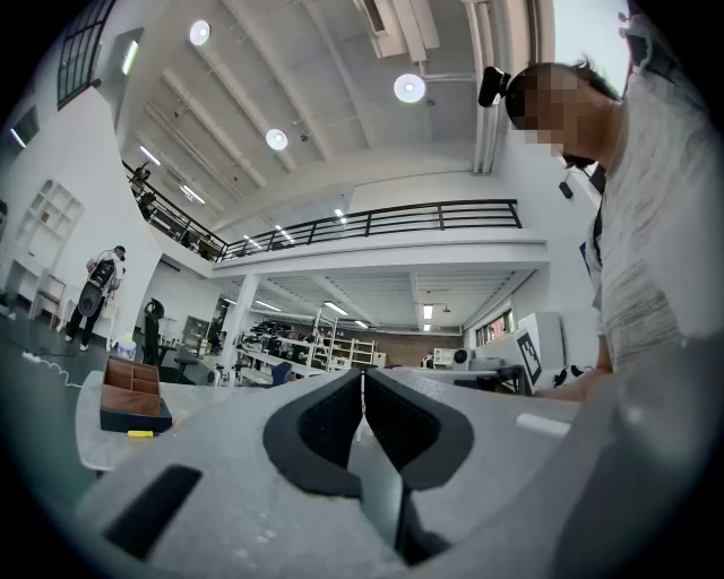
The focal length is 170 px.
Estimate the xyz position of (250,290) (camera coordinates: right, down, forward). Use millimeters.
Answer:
(-2499, 135, 3424)

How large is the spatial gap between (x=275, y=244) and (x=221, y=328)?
3.901 m

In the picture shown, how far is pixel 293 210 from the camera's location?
4.607 meters

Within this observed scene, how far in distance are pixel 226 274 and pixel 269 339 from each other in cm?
251.8

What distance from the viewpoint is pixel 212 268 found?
14.179 ft

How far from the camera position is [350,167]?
13.131 ft

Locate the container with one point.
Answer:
(131,395)

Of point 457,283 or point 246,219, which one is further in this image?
point 246,219

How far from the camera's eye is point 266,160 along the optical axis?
4.212 meters

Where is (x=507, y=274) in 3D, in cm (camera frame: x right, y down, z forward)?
(287.1, -19.5, 278.9)

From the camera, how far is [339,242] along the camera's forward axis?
2.822m

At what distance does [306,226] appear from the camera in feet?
12.451

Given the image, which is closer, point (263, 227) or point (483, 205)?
point (483, 205)

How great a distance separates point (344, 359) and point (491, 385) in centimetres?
770.0

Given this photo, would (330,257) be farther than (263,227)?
No

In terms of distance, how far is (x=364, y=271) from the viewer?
271.0 centimetres

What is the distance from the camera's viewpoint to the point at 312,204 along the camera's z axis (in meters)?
4.434

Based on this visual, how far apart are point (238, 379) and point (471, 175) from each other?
625.1 centimetres
